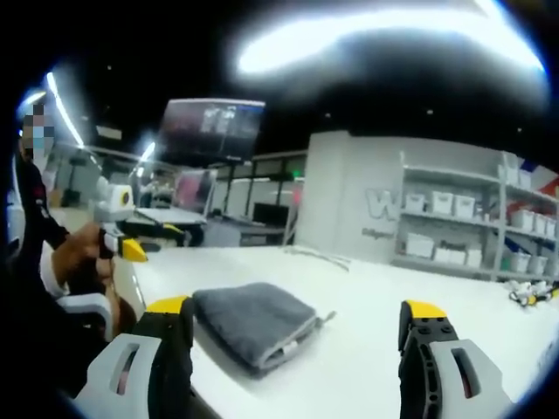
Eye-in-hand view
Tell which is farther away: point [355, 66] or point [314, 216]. point [314, 216]
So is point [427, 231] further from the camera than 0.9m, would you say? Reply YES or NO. YES
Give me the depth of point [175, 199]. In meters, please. 0.92m
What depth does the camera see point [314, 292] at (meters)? 0.53m
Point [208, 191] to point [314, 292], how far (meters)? 0.64m
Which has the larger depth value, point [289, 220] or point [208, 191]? point [289, 220]
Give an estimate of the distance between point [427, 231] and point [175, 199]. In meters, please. 2.94m
